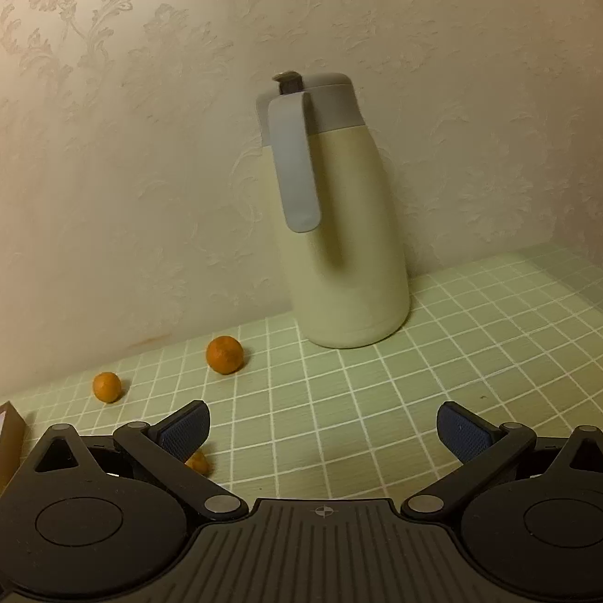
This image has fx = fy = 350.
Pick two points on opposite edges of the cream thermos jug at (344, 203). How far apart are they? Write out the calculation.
Actual size: about 11.5 cm
Edge pixels: (272, 223), (389, 191)
Size in the image = sqrt((389 - 272)^2 + (223 - 191)^2) = 121 px
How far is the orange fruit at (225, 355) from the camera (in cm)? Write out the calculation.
Actual size: about 4.2 cm
Edge pixels: (216, 337), (233, 371)
Size in the image = sqrt((233 - 216)^2 + (371 - 337)^2) = 38 px
Distance = focal length * actual size / size in the image = 350 * 4.2 / 38 = 38.7 cm
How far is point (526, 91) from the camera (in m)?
0.365
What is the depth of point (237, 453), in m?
0.275
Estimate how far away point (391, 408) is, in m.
0.284
